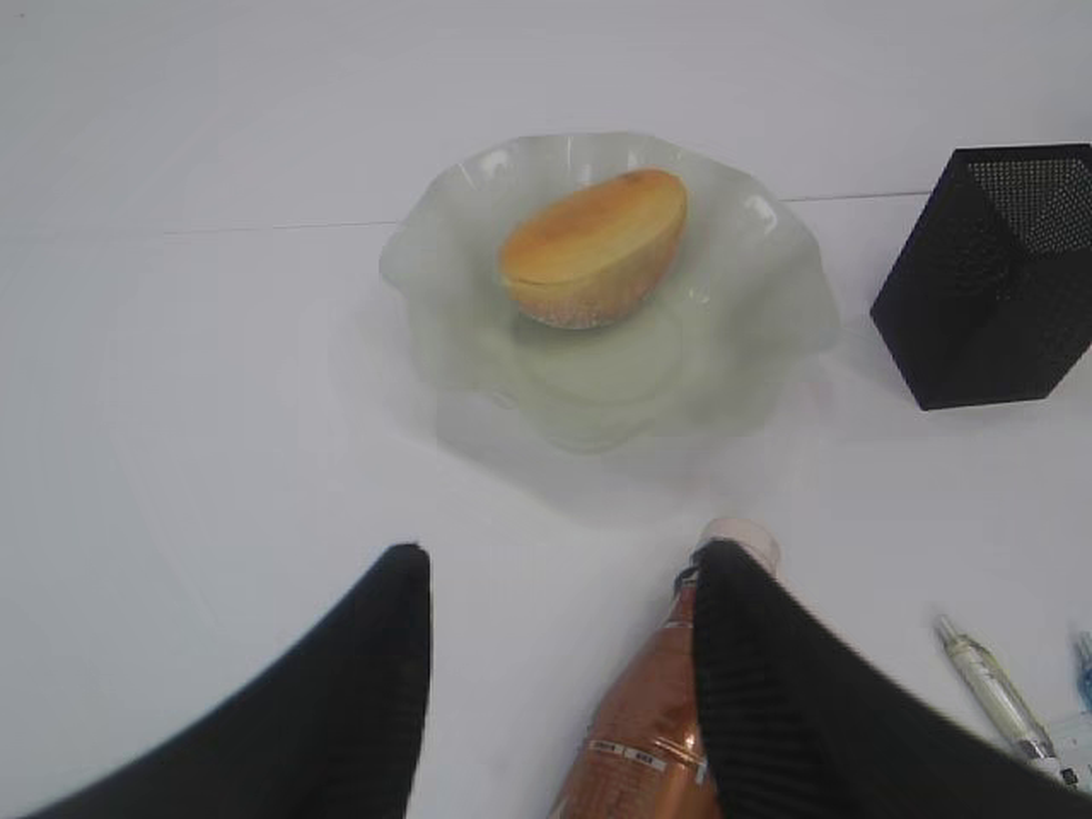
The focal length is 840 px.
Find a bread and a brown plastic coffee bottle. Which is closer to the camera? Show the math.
Bread: pixel (592, 255), depth: about 40.2 cm
Brown plastic coffee bottle: pixel (638, 768), depth: about 26.0 cm
Depths: 26.0 < 40.2
Closer to the camera: brown plastic coffee bottle
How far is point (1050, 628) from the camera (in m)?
0.357
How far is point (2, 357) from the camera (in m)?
0.421
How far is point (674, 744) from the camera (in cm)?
26.4
